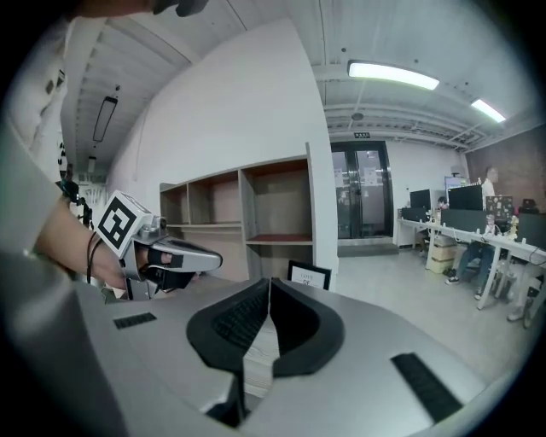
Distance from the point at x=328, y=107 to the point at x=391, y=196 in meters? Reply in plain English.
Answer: 2.400 m or so.
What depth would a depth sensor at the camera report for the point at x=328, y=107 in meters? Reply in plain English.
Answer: About 1.682 m.
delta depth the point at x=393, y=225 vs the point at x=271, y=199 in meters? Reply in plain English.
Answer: Around 1.822 m, I think.
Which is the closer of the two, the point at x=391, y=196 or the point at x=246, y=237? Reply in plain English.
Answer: the point at x=246, y=237
